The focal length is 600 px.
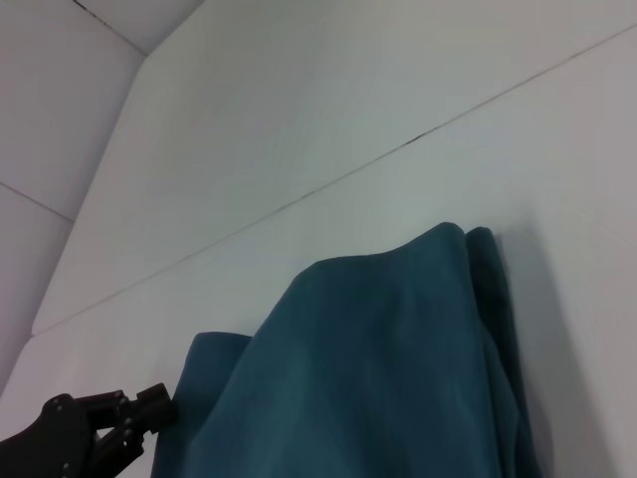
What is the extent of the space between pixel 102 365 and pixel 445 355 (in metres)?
0.47

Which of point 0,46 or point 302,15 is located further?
point 0,46

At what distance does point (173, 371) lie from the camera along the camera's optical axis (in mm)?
517

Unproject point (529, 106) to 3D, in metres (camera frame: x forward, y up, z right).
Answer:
(0.362, 0.081, 0.122)

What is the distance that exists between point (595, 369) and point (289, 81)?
465 millimetres

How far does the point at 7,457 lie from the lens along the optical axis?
0.36m

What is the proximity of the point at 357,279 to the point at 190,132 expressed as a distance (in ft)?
1.74

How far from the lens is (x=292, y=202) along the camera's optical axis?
0.51 metres

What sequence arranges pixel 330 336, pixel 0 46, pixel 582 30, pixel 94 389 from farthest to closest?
pixel 0 46
pixel 94 389
pixel 582 30
pixel 330 336

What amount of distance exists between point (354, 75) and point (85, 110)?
2.295 feet

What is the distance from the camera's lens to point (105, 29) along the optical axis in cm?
111.8

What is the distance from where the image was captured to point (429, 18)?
0.49 meters

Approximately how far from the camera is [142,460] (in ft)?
1.56

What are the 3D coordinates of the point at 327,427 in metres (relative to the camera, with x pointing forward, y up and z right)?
(0.267, -0.082, 0.002)

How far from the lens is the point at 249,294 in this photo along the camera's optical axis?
490 millimetres

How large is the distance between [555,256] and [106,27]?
3.443 ft

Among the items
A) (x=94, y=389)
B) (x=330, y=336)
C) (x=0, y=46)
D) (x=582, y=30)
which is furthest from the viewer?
(x=0, y=46)

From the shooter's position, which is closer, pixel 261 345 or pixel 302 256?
pixel 261 345

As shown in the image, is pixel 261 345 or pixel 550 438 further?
pixel 261 345

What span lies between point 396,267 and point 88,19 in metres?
1.00

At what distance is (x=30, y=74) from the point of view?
100.7 cm

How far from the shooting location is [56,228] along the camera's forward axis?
3.262 feet

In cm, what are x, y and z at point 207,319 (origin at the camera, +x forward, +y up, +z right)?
(51.9, -6.6, -10.1)
